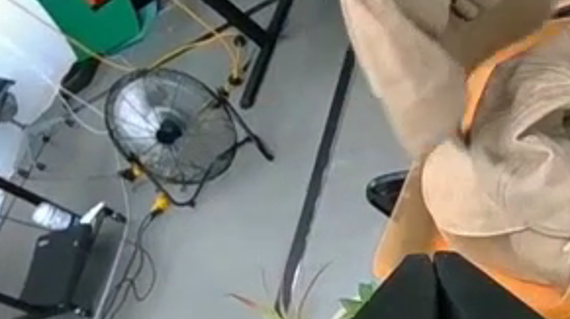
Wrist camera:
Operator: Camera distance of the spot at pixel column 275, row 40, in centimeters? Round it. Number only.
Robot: 332
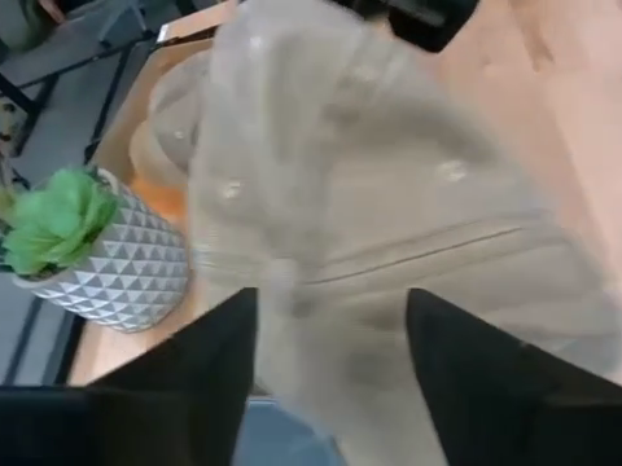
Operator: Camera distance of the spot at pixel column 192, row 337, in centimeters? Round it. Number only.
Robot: 7
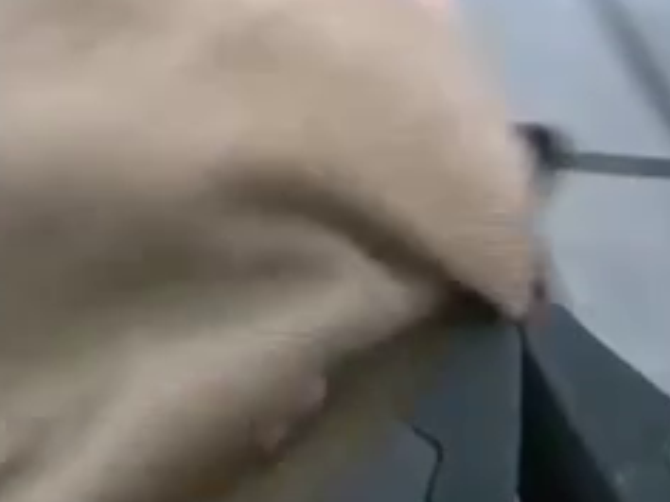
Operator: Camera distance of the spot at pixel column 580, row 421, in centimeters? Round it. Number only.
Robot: 7
